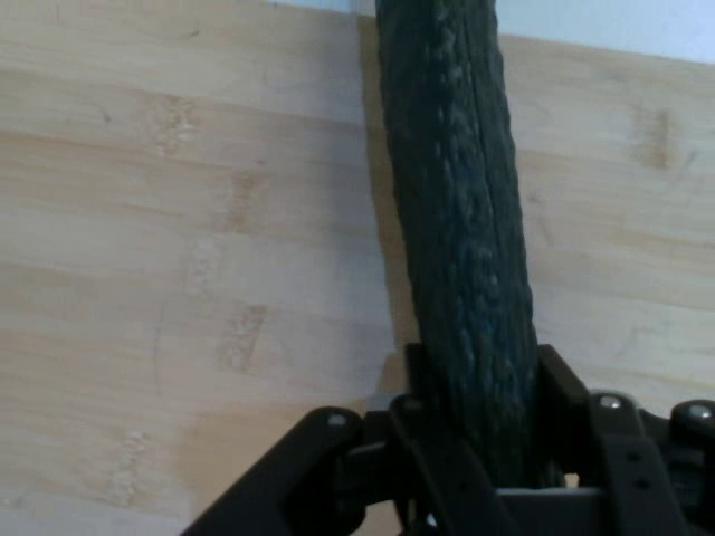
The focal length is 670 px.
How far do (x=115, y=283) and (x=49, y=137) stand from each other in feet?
0.221

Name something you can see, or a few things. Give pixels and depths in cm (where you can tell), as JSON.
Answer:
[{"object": "board", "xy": [179, 245], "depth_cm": 25.4}, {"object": "cucumber", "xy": [454, 223]}]

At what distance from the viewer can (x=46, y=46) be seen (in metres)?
0.280

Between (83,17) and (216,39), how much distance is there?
0.188 ft

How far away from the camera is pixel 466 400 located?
15.2cm

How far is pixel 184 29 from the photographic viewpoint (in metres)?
0.280

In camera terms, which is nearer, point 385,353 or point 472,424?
point 472,424

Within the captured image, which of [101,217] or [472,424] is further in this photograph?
[101,217]

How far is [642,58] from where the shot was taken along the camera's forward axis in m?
0.267

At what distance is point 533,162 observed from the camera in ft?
0.844

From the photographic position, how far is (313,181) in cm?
25.9

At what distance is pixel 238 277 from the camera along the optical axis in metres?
0.250

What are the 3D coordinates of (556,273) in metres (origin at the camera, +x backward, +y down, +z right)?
(-0.245, 0.002, 0.072)

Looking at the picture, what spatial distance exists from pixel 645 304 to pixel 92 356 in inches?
7.77

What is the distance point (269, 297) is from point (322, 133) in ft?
0.225

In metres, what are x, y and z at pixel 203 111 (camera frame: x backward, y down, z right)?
(-0.269, -0.062, -0.061)

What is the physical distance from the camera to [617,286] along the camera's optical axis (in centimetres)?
24.3
